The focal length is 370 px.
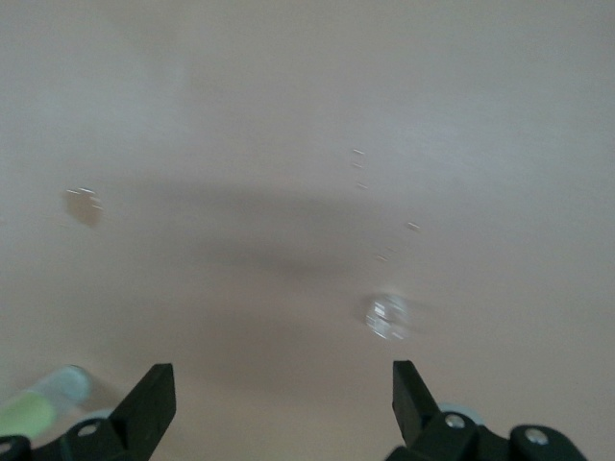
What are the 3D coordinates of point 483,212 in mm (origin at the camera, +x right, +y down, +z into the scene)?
(244, -27, 521)

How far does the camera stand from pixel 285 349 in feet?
1.994

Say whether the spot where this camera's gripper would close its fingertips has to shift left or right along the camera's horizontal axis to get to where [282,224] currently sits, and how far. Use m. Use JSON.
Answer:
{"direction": "left", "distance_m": 0.031}

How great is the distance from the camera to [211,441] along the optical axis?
0.661 metres

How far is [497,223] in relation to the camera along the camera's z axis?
0.520 m

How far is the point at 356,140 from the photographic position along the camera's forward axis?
1.757 ft

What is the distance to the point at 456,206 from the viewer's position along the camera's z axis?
1.726 ft

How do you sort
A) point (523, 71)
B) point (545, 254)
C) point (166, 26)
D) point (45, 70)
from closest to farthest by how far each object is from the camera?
point (523, 71) → point (545, 254) → point (166, 26) → point (45, 70)

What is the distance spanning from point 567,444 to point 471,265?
0.472 m

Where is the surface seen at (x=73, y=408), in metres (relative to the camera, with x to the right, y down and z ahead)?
(-0.451, 0.337, 0.702)

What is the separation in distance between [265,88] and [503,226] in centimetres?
39.3

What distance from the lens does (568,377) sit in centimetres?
53.8

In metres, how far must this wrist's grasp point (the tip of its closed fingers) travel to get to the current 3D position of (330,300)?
0.422

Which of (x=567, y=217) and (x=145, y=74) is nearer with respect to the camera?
(x=567, y=217)

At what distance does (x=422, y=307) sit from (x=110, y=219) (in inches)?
20.85

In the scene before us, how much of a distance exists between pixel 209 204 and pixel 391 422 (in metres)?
0.456

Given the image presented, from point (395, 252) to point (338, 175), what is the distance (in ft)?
0.464

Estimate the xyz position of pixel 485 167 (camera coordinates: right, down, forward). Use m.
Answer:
(0.242, -0.089, 0.511)

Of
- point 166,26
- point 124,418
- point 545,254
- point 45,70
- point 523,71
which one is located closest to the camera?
point 124,418

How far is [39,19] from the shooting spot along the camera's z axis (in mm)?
589

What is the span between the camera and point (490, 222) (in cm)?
52.2

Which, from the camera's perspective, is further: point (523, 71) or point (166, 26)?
point (166, 26)

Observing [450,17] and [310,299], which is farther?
[310,299]

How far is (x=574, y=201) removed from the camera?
499 millimetres

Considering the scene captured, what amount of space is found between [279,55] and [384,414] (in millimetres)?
577

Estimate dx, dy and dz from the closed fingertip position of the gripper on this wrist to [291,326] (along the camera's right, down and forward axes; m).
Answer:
(-0.019, 0.092, 0.436)

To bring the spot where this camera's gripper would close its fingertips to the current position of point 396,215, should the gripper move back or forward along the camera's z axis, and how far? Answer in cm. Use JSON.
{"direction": "forward", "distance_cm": 38.0}
